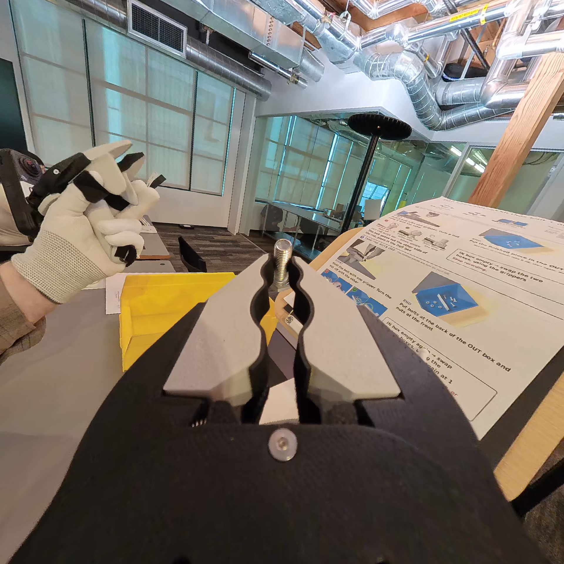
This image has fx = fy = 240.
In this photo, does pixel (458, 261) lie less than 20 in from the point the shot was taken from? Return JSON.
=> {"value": true}
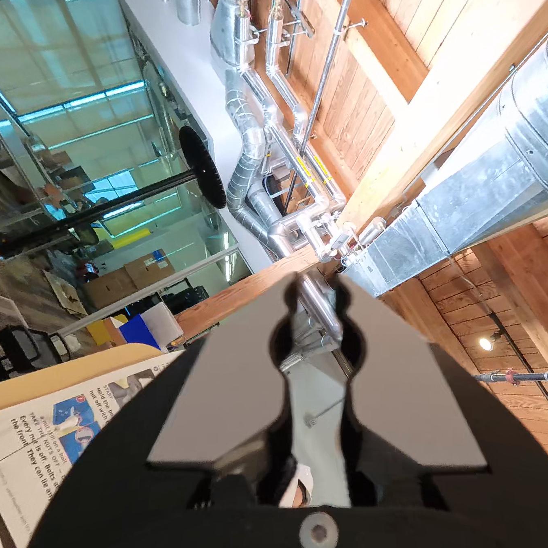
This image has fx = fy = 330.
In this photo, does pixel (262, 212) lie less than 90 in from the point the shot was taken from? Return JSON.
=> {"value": false}
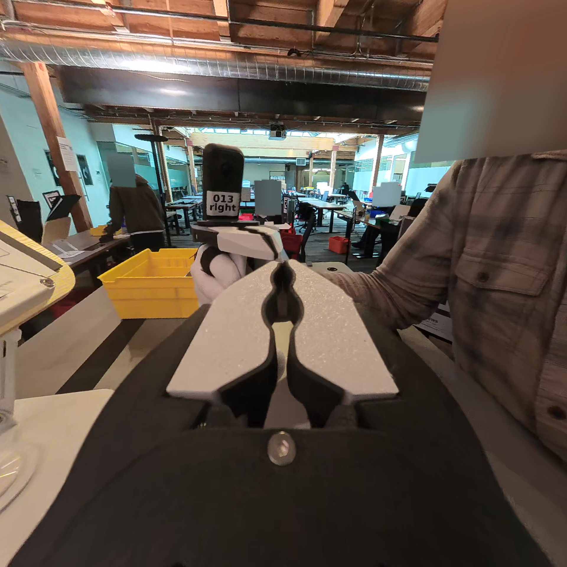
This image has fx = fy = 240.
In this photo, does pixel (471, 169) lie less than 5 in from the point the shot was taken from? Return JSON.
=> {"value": false}
